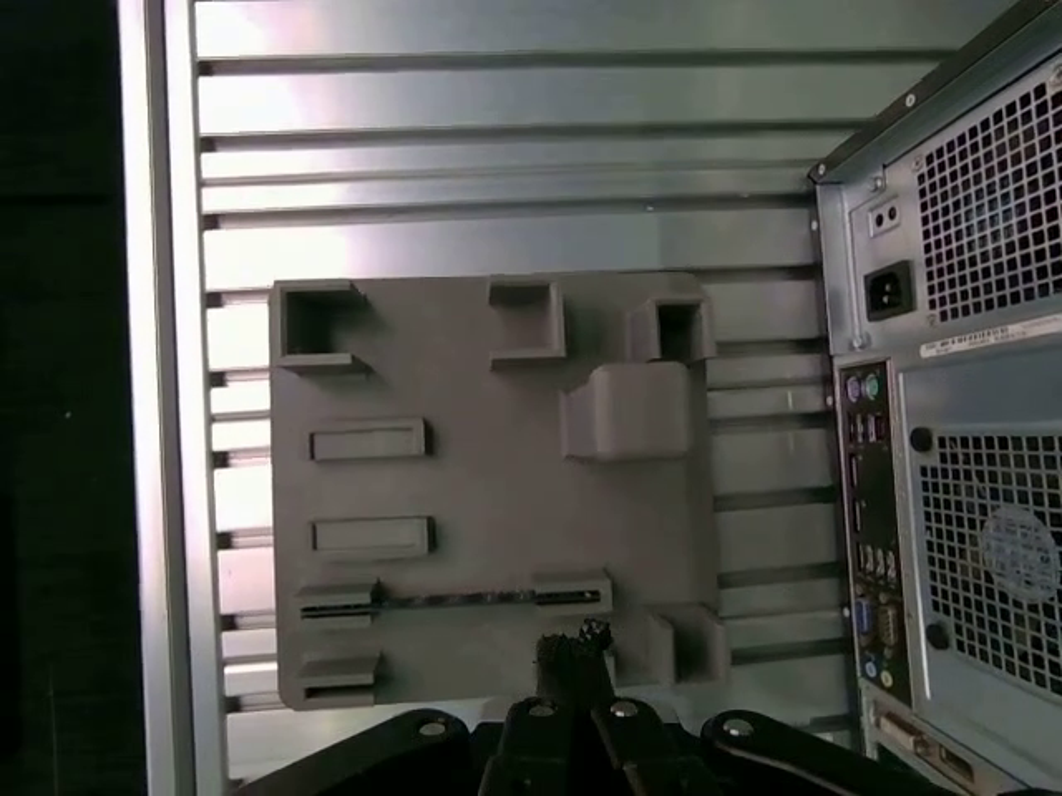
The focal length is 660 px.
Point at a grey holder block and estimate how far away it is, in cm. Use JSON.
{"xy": [628, 415], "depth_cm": 19.0}
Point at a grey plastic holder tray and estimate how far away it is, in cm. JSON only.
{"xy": [492, 480], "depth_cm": 32.3}
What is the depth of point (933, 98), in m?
0.257
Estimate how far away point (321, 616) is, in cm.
29.3
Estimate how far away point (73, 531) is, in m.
1.067
